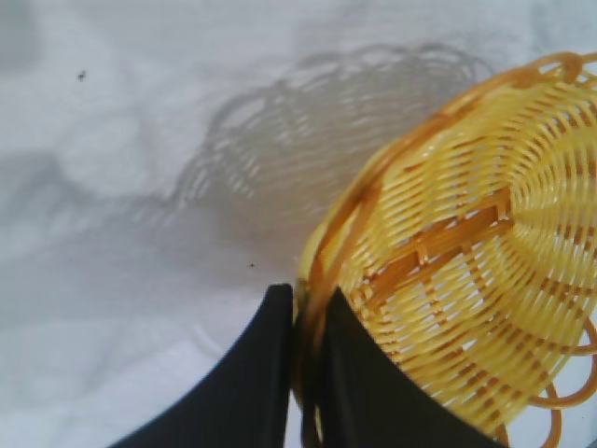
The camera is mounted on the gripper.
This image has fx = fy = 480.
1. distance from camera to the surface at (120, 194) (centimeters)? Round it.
It's roughly 16 centimeters from the lens.
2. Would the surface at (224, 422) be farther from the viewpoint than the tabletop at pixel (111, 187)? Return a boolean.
False
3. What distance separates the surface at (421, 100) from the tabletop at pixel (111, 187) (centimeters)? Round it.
Just about 13 centimeters.
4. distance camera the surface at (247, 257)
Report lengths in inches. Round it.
Depth: 7 inches.
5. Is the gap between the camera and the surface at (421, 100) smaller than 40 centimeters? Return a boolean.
True
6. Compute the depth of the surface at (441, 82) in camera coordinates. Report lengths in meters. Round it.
Maybe 0.22 meters.
